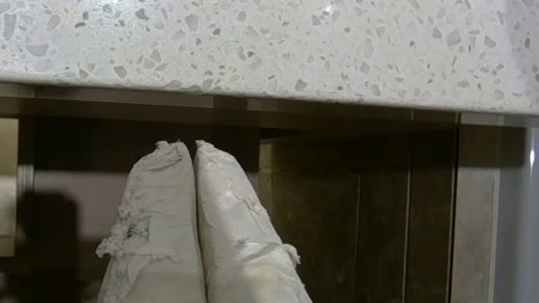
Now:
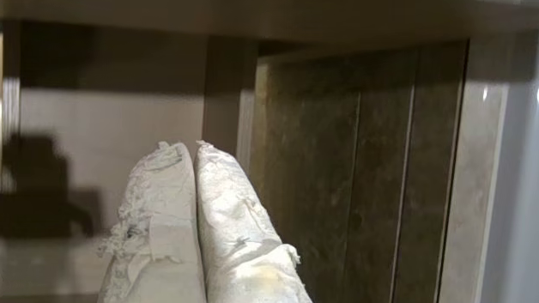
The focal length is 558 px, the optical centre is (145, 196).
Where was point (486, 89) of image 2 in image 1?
[478, 174]
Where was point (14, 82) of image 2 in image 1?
[28, 167]
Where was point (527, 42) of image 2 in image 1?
[514, 133]
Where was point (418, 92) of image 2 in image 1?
[414, 176]
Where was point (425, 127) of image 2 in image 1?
[422, 209]
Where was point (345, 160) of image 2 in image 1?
[348, 238]
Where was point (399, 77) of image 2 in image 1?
[396, 161]
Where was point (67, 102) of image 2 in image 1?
[78, 183]
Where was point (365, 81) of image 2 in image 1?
[363, 163]
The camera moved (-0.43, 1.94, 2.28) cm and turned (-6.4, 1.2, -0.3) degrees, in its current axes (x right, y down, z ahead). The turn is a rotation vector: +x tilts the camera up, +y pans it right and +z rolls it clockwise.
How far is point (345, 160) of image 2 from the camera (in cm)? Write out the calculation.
In image 1: (348, 238)
Lens distortion: small
Corrected for the turn = (348, 238) rotated by (6.4, -1.2, 0.3) degrees = (334, 177)
Shift in y = 177 − 160 = 17 px
Pixels from centre = 177 − 196 = -19 px
Depth = (focal length × move down − pixels from centre × move ahead) ÷ shift = (558 × 1.94 − (-19) × 2.28) ÷ 17 = (1082.52 − (-43.32)) ÷ 17 = 1125.84 ÷ 17 = 66.2 cm
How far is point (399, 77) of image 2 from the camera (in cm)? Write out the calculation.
In image 1: (396, 161)
Lens distortion: small
Corrected for the turn = (396, 161) rotated by (6.4, -1.2, 0.3) degrees = (386, 100)
Shift in y = 100 − 77 = 23 px
Pixels from centre = 100 − 196 = -96 px
Depth = (focal length × move down − pixels from centre × move ahead) ÷ shift = (558 × 1.94 − (-96) × 2.28) ÷ 23 = (1082.52 − (-218.88)) ÷ 23 = 1301.4 ÷ 23 = 56.6 cm
